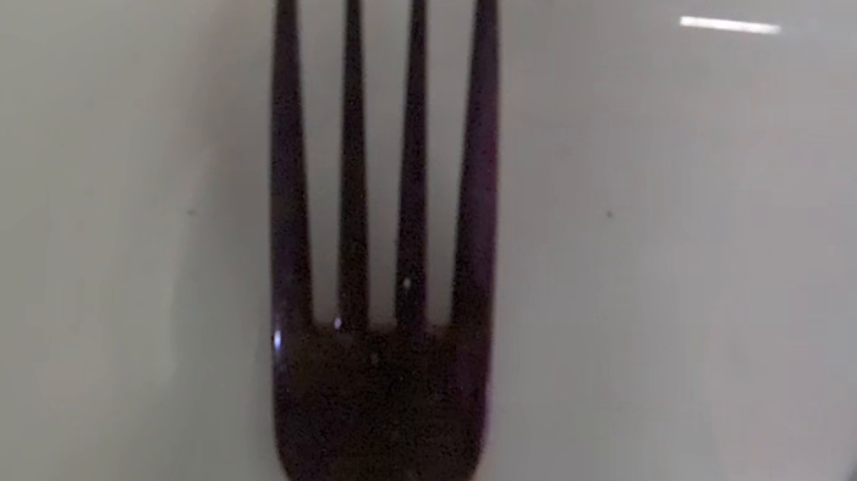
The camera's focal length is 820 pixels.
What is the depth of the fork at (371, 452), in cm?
9.0
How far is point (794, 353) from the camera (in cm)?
8.8
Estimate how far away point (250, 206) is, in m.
0.091
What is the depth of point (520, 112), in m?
0.086
